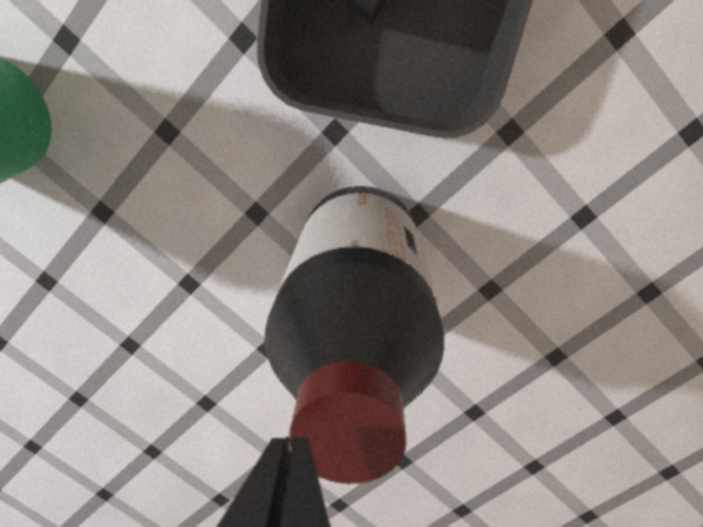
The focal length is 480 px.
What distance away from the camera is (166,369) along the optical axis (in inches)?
11.52

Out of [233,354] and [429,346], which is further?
[233,354]

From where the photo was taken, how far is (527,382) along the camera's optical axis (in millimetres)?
285

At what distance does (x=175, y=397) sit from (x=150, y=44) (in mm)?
204

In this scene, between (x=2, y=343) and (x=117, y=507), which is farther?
(x=117, y=507)

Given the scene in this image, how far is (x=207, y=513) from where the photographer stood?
0.340 meters

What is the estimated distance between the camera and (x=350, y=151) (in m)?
0.237

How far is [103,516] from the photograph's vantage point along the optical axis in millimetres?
346

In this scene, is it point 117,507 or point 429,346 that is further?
point 117,507

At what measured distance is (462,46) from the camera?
21.4 cm

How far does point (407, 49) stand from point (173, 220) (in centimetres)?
14.6

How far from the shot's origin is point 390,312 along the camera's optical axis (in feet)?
0.469

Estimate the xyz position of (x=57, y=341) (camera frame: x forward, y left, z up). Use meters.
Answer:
(0.288, 0.179, -0.048)

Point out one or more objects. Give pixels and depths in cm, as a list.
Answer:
- bottle (355, 333): 13.6 cm

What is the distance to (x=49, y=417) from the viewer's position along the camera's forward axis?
312 millimetres

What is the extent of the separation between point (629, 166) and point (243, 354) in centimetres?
22.9

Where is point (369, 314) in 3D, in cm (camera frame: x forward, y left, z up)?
(14.0, -0.5, -1.5)

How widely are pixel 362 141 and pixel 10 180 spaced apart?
7.34 inches
